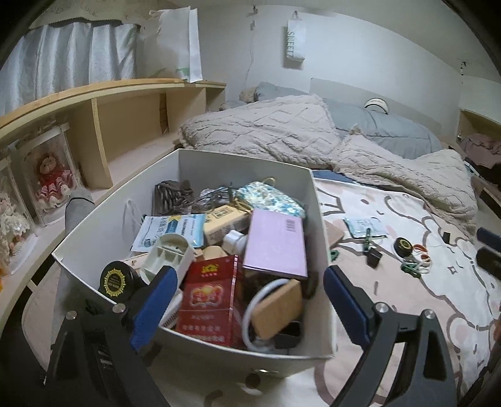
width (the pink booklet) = 6.4cm.
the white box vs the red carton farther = The white box.
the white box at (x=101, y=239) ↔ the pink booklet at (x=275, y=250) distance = 21.3cm.
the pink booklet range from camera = 19.5cm.
